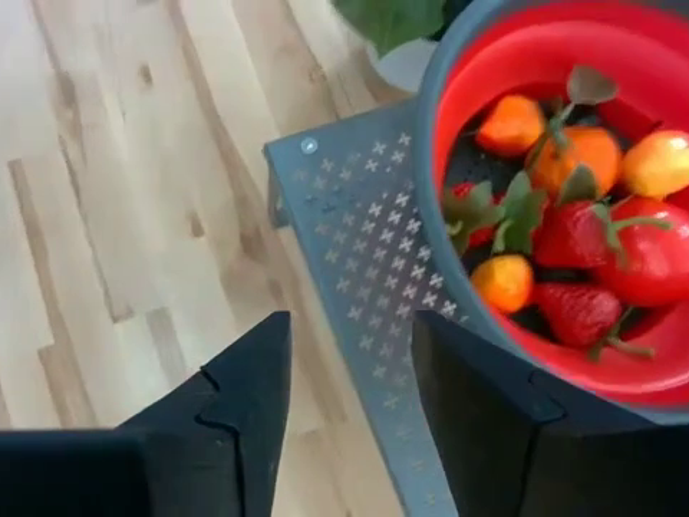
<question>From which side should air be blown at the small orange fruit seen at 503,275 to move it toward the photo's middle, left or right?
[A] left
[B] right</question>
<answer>B</answer>
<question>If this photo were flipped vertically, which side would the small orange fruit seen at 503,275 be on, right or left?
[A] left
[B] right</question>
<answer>B</answer>
